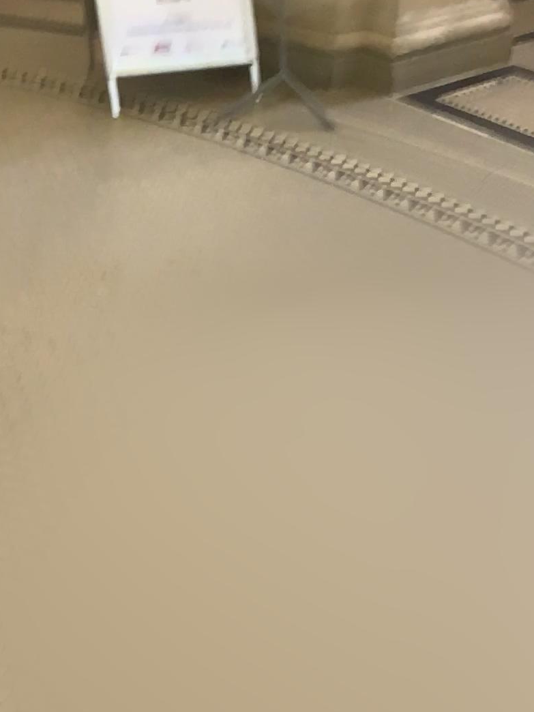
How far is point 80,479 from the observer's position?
251 centimetres

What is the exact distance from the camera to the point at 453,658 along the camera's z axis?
202 cm

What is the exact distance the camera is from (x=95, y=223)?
3695 millimetres

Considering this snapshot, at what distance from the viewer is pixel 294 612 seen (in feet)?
7.03

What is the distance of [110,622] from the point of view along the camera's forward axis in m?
2.13

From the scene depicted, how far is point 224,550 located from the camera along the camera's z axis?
2303mm

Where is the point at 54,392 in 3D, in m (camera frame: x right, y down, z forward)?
(-0.55, 0.09, 2.82)

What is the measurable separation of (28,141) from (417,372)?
86.2 inches

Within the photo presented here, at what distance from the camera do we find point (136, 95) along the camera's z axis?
477cm

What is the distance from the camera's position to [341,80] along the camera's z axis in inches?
188

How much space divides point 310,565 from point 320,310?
106 cm

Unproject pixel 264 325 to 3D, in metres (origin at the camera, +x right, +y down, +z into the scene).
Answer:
(-0.01, -0.09, 3.09)

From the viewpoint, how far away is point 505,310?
311 centimetres

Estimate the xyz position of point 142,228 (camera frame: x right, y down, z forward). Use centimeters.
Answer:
(-42, -42, 365)
